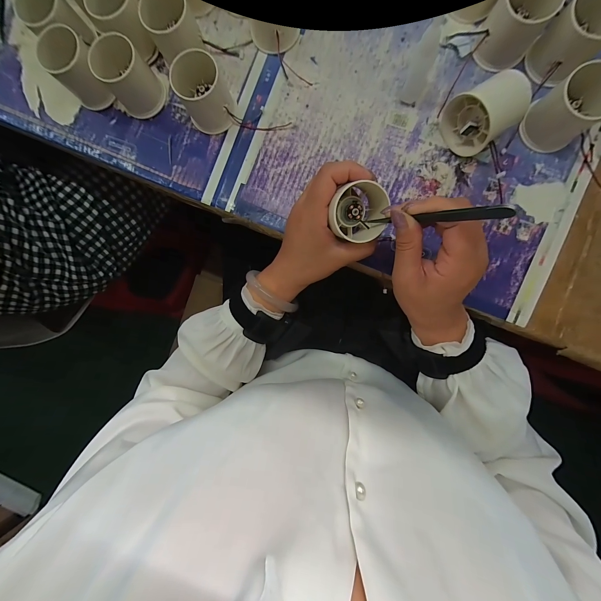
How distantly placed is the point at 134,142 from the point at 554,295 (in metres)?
0.515

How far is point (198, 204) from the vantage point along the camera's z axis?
31.3cm

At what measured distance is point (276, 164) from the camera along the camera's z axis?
299 millimetres

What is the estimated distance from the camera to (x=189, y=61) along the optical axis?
26.6cm

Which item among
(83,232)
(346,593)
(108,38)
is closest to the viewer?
(346,593)

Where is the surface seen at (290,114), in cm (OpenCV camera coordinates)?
(-1.2, -21.7, 29.6)

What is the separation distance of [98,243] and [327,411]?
540 millimetres

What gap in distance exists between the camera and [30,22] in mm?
272

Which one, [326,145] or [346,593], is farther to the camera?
[326,145]

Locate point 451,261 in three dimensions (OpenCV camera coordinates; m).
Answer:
(0.107, -0.027, 0.181)

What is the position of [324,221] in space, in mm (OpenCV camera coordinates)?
(22, -71, 231)

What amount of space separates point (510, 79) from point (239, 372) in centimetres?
39.5

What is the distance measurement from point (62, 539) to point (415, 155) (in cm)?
41.3

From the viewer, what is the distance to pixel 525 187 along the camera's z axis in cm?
27.6

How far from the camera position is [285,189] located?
299mm

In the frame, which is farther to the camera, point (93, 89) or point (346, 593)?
point (93, 89)

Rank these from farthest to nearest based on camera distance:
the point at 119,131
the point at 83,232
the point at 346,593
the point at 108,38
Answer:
1. the point at 83,232
2. the point at 119,131
3. the point at 108,38
4. the point at 346,593

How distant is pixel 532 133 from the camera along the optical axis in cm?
27.0

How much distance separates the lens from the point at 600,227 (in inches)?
10.63

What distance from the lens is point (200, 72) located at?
279mm

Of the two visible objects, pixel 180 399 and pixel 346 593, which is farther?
pixel 180 399

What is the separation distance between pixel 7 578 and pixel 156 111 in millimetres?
404

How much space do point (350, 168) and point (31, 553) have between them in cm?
30.6
